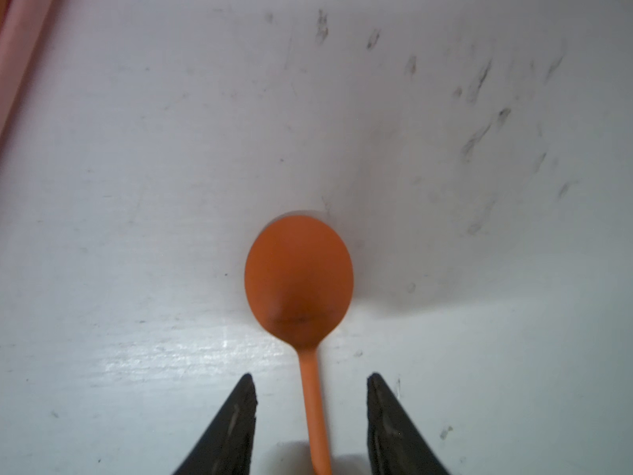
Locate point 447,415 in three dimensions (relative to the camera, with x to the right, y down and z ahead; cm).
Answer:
(6.2, 7.9, 13.0)

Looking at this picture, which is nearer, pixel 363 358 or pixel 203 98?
pixel 203 98

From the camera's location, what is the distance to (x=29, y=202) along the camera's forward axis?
0.086m

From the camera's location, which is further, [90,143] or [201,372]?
[201,372]

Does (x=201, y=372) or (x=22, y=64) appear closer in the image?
(x=22, y=64)

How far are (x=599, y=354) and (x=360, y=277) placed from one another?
123 mm

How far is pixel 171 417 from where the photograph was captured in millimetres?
115

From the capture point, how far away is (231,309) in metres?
0.106

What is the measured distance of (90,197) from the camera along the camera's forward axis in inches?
3.50

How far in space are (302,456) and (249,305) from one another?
0.254 ft

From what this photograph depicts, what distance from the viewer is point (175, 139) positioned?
0.291 ft

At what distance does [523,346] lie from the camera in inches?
4.94

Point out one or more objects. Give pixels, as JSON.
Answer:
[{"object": "orange spoon", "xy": [298, 280]}]

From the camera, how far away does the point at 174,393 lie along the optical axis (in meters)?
0.112

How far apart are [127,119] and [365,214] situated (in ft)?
0.289

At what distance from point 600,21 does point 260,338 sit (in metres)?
0.165

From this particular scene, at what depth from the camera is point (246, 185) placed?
0.095 meters

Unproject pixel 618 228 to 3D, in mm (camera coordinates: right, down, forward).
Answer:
(126, -3, 116)
